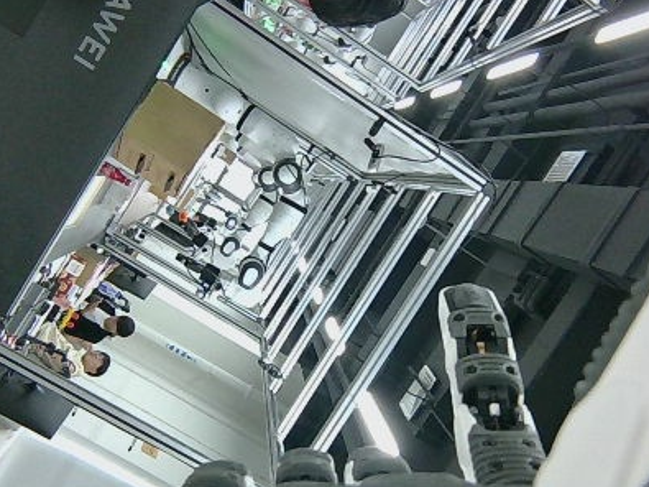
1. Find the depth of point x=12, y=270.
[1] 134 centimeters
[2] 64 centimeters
[2]
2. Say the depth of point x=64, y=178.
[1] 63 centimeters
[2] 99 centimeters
[1]
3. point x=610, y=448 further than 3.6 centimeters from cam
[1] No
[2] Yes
[2]
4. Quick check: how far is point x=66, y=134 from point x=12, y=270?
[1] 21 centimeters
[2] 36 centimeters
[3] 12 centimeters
[3]
